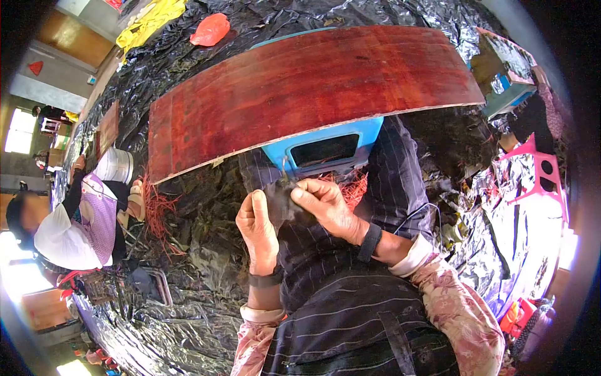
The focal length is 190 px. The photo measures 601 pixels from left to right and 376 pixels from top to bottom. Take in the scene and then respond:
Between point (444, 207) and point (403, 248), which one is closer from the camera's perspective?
point (403, 248)

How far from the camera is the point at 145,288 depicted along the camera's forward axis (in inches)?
34.33

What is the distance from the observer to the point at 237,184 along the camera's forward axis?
81.2cm

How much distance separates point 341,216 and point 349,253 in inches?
4.36

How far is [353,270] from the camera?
30.8cm

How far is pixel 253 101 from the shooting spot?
1.194ft

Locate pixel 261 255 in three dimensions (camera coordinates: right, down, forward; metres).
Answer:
(-0.043, 0.112, 0.294)

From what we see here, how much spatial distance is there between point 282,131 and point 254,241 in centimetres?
20.1

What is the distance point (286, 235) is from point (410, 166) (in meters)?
0.364

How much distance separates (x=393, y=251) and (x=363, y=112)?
0.254 meters

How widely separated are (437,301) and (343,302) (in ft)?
0.448

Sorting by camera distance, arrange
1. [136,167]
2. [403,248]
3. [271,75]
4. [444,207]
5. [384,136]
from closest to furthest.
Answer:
[403,248] < [271,75] < [384,136] < [444,207] < [136,167]

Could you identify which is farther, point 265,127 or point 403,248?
point 265,127

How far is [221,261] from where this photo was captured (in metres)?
0.733

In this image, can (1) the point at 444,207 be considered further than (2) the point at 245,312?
Yes

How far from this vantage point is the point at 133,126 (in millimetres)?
1009

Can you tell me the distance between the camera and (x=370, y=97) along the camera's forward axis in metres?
0.319

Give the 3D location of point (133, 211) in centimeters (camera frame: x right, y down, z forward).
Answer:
(-90.5, 14.8, 85.9)

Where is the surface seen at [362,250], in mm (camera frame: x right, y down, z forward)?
(124, 108, 292)

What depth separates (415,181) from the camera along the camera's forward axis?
0.407m

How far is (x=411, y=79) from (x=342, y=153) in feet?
1.566

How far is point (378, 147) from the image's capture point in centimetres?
51.9

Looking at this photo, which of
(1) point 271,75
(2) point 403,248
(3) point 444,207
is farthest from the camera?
(3) point 444,207
